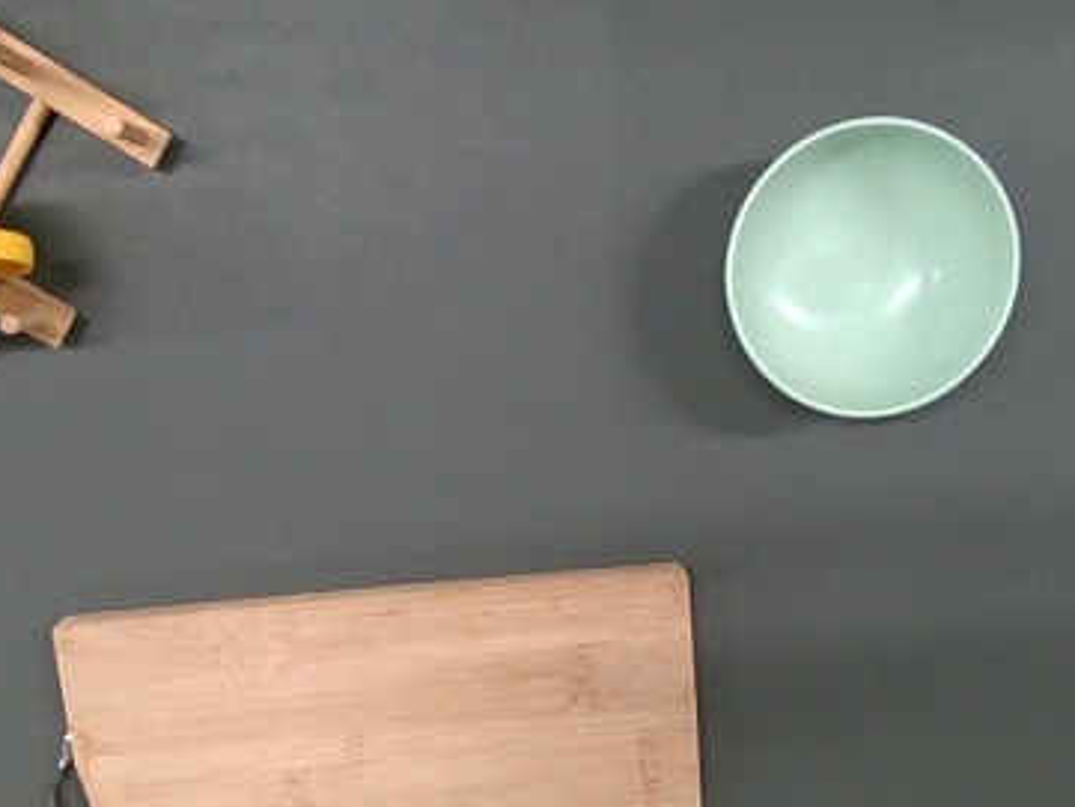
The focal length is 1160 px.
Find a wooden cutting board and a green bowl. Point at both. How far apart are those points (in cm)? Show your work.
Wooden cutting board: pixel (388, 799), depth ≈ 61.5 cm
Green bowl: pixel (871, 272), depth ≈ 56.6 cm
Offset in the image plane ≈ 36.3 cm
Depth offset = 61.5 - 56.6 = 4.9 cm
Total distance = √(offset in the image plane² + depth offset²) = √(36.3² + 4.9²) = 36.6 cm
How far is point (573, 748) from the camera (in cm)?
60.9
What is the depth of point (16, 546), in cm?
60.2
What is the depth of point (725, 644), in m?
0.613
